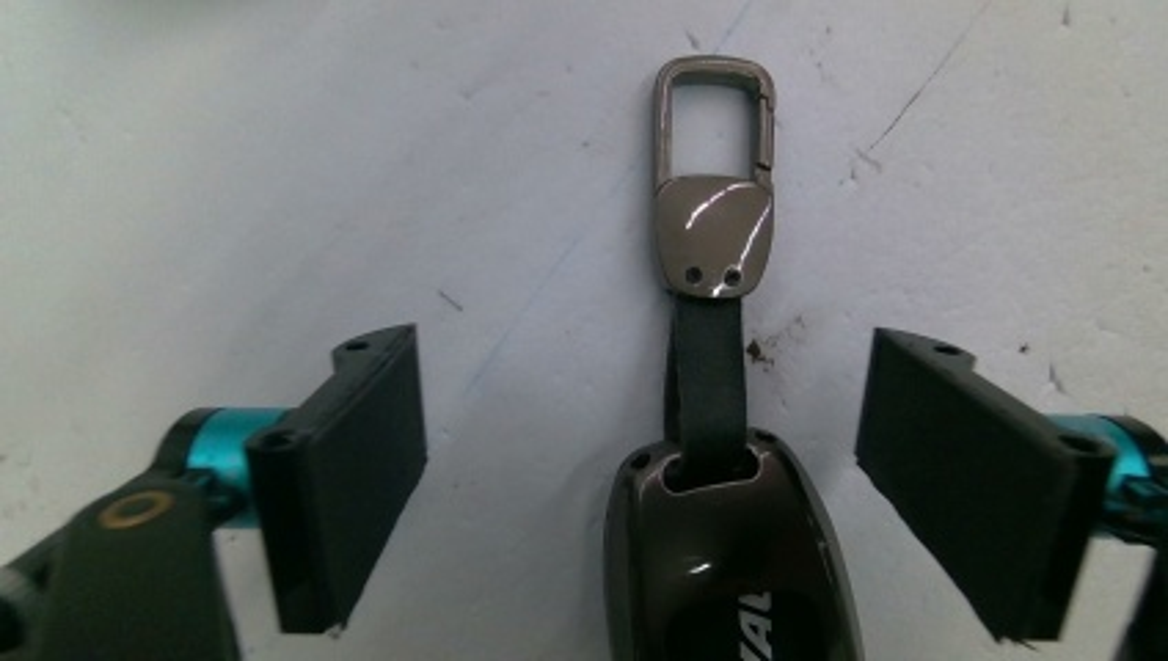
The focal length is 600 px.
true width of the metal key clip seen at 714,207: 2.1 cm.
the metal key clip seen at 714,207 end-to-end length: 4.2 cm.
